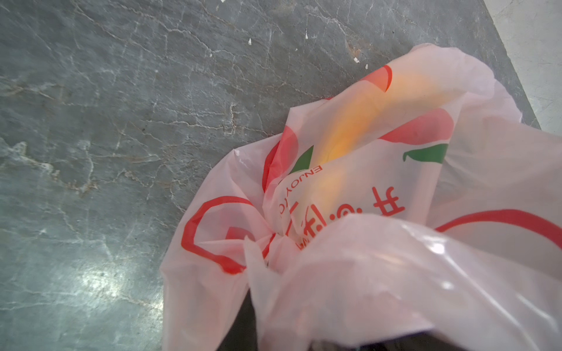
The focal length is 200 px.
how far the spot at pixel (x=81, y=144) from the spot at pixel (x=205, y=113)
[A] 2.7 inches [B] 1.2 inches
A

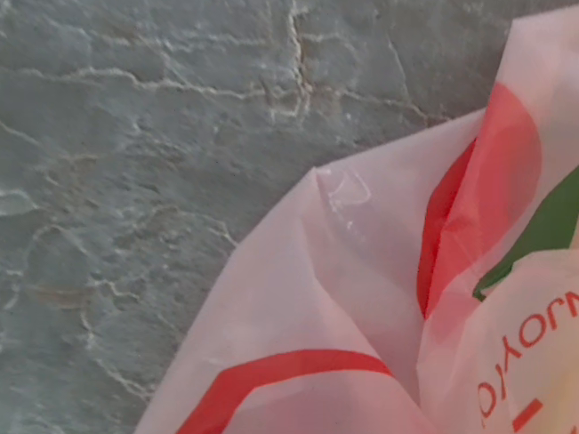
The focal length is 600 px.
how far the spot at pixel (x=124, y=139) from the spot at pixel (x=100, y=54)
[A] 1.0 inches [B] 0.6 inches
B

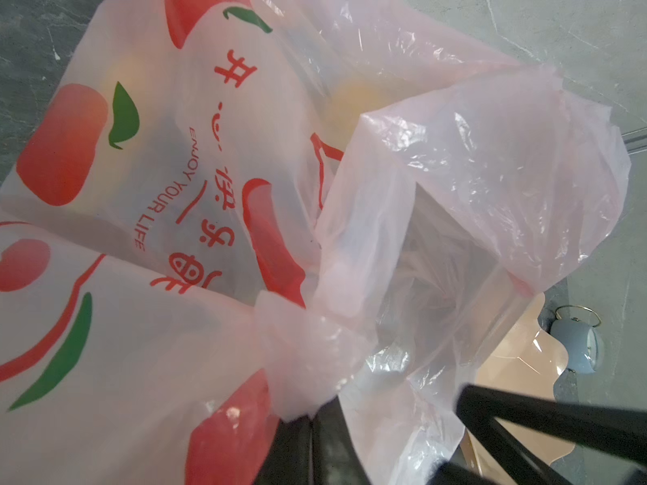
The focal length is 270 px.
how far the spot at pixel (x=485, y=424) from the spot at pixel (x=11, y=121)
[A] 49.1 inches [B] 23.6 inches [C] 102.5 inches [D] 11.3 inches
D

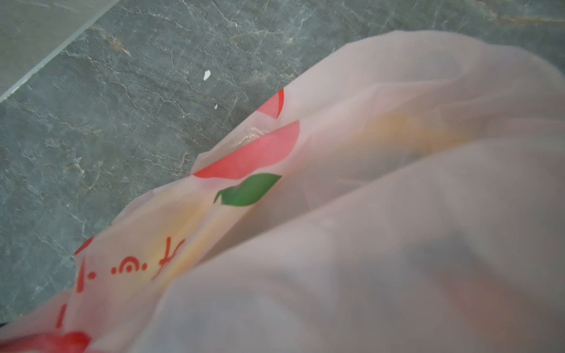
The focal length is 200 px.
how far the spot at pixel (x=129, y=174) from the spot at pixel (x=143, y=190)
0.8 inches.

